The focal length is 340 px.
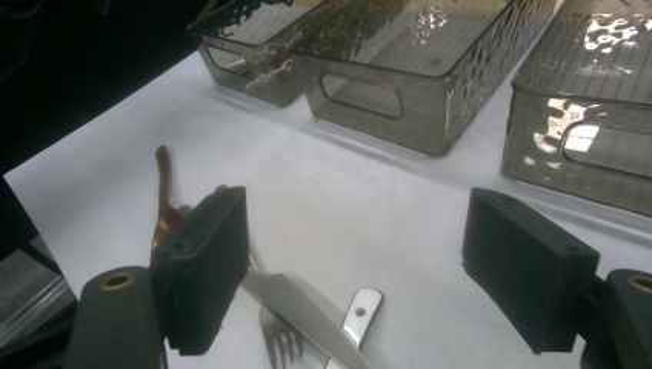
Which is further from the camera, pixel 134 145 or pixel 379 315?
pixel 134 145

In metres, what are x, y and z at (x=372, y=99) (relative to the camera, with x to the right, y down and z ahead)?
(0.041, -0.075, 0.294)

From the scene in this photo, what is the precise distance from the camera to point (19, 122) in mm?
618

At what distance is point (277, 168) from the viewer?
317mm

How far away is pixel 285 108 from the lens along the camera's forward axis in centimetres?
38.1

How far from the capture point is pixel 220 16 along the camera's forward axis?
0.435 m

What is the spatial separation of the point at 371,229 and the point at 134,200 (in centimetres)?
24.7

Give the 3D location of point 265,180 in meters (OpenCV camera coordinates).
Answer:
(-0.056, -0.004, 0.310)

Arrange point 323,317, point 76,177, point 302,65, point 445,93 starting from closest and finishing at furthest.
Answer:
point 323,317 → point 445,93 → point 302,65 → point 76,177

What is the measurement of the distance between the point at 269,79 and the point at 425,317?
0.898 ft

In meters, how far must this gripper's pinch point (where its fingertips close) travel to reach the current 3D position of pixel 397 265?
0.127

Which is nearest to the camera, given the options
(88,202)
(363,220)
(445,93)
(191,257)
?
(191,257)

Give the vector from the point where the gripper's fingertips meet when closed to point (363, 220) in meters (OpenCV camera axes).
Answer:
(0.020, 0.021, 0.141)

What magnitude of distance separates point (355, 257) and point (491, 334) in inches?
3.64

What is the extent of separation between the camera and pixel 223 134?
377 mm

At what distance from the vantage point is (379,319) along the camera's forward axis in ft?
0.665

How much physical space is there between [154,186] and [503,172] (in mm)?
326

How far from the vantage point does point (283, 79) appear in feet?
1.186

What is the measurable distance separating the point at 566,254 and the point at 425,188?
197 millimetres

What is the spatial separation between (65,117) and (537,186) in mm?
802

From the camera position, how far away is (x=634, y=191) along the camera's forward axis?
193mm

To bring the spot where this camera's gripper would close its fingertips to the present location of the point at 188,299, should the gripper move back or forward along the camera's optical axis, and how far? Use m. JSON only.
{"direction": "back", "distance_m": 0.047}

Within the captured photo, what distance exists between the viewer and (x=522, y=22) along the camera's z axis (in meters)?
0.297

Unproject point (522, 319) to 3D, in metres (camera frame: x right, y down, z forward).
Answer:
(0.045, 0.031, 0.075)

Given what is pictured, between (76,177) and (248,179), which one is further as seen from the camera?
(76,177)

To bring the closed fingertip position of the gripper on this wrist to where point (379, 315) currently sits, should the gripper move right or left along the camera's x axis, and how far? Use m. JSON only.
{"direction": "right", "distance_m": 0.024}

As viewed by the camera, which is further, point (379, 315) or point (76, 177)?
point (76, 177)
